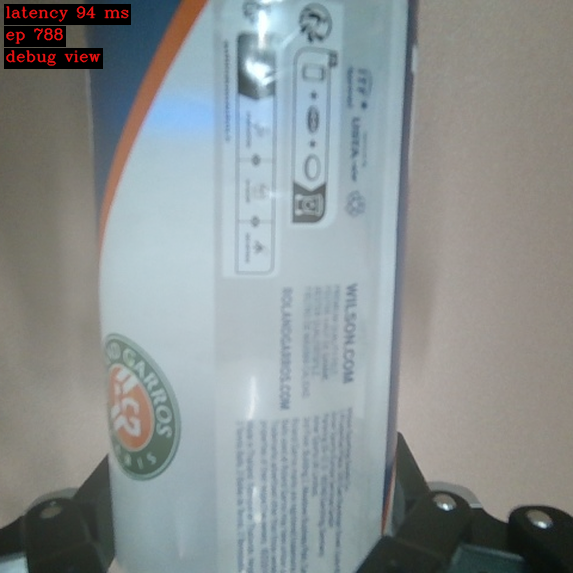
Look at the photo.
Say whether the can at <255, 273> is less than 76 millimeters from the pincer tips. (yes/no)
No
